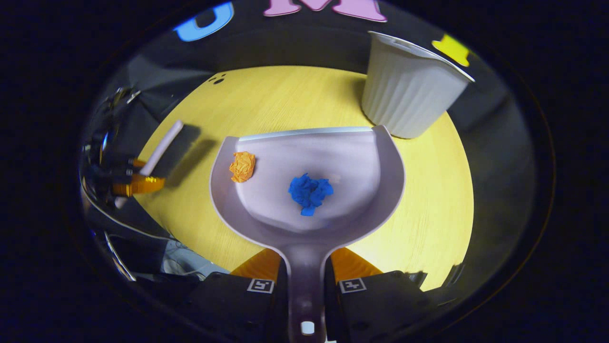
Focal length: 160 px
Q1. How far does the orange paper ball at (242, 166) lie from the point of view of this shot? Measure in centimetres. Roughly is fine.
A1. 17 cm

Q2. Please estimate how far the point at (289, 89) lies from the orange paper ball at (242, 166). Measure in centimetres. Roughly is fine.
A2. 23 cm

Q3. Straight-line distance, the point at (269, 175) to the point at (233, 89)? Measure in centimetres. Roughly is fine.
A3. 31 cm

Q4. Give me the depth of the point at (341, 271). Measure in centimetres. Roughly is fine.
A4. 8 cm

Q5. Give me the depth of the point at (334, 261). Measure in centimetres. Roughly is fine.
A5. 10 cm

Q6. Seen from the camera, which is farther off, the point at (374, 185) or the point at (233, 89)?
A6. The point at (233, 89)

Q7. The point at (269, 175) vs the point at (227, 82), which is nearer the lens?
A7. The point at (269, 175)

